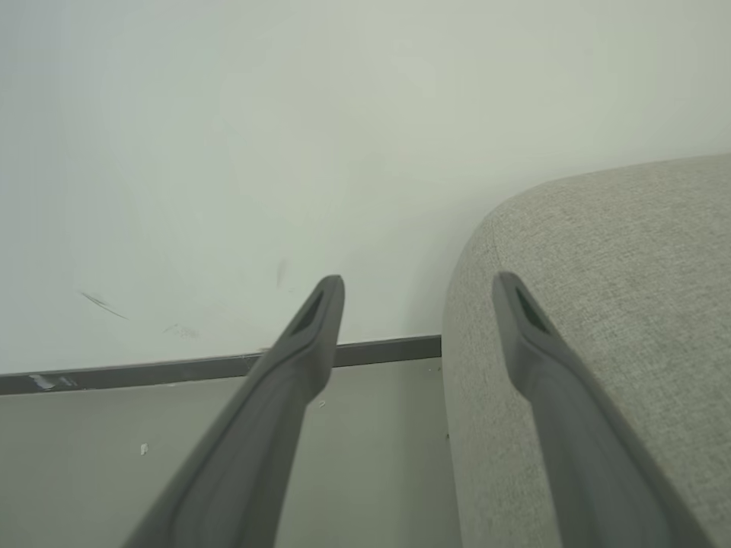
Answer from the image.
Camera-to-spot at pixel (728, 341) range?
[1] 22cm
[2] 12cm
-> 2
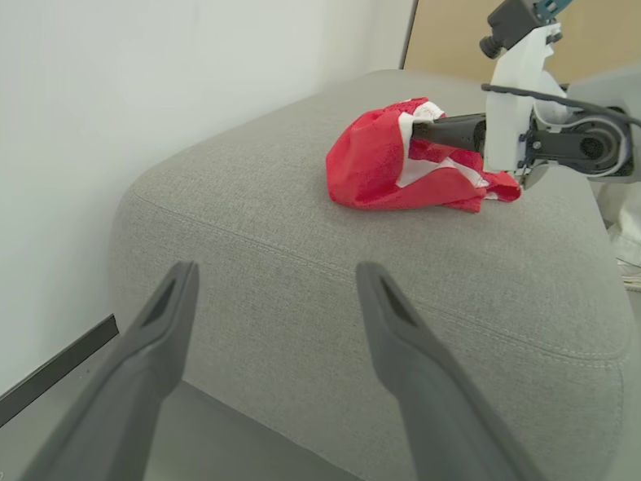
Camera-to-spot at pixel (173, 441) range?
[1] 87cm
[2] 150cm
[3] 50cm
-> 3
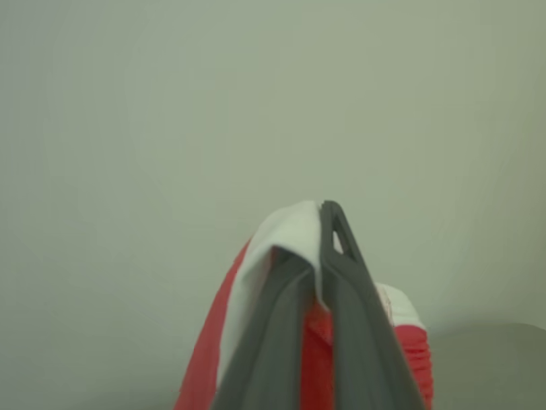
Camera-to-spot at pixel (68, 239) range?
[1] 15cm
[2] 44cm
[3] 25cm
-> 2
